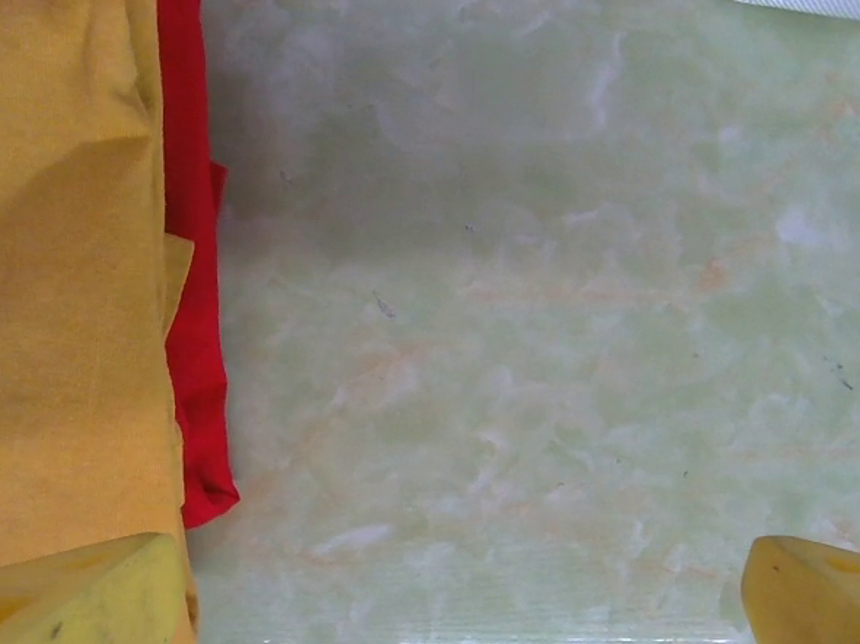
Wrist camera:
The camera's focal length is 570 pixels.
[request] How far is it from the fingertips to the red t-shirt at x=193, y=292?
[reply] 12.5 centimetres
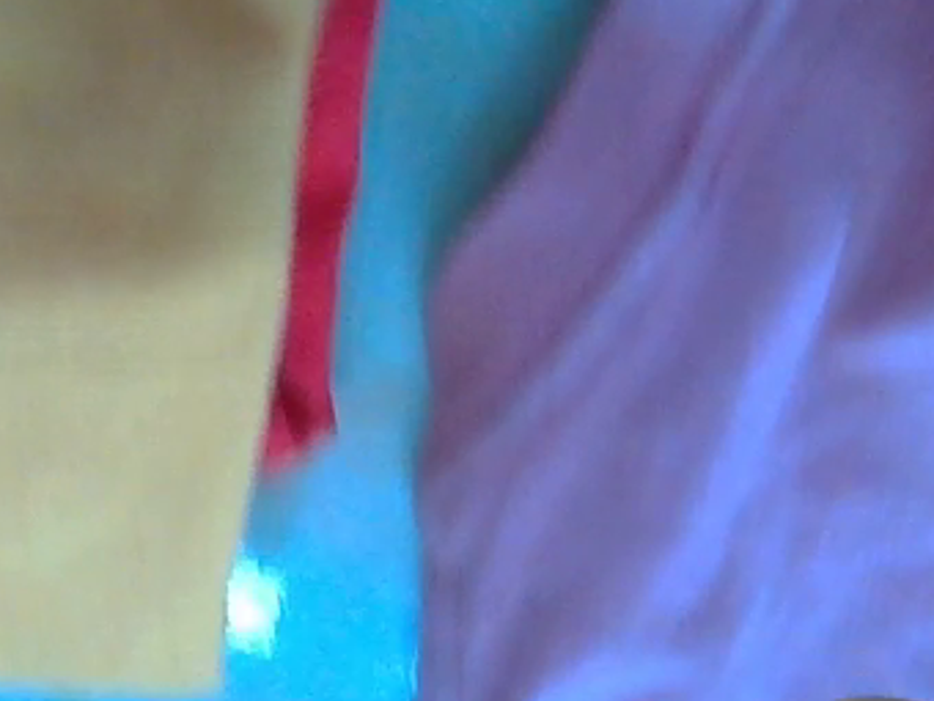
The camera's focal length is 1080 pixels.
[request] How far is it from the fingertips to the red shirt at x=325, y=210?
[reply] 8.2 centimetres
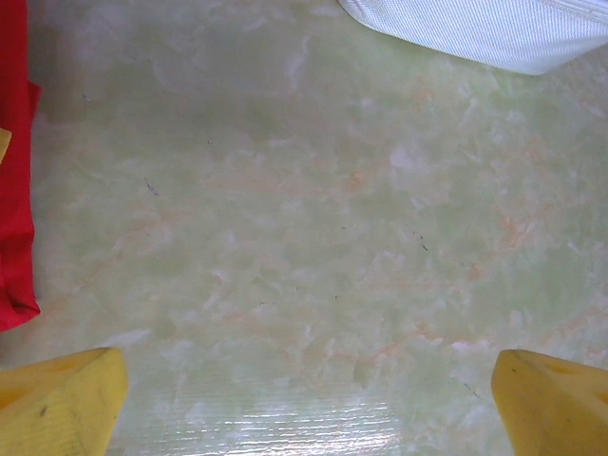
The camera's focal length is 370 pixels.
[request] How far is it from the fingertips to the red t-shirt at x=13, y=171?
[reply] 16.5 centimetres
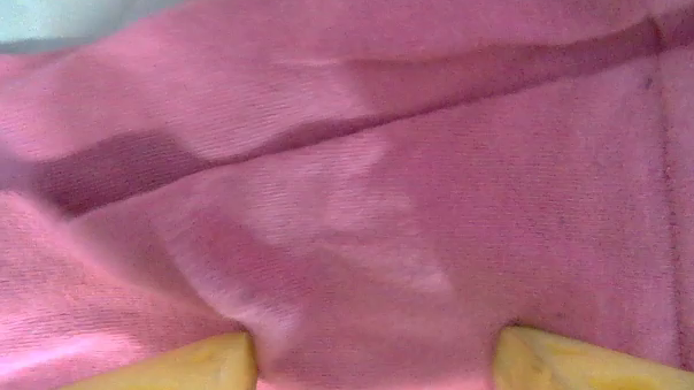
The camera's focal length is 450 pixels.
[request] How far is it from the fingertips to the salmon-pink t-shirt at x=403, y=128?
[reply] 4.6 centimetres
